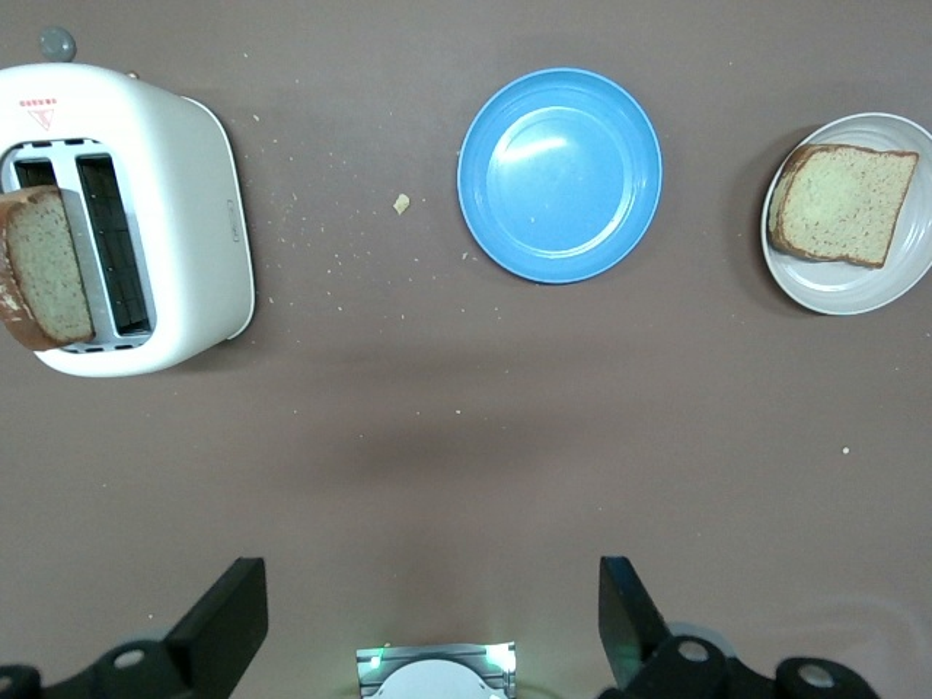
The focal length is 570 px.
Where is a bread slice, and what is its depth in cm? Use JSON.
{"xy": [44, 302], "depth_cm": 36.9}
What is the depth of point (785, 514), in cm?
66.9
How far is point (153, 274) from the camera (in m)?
0.410
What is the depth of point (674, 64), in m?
0.545
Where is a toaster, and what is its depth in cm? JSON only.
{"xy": [137, 156], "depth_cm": 39.2}
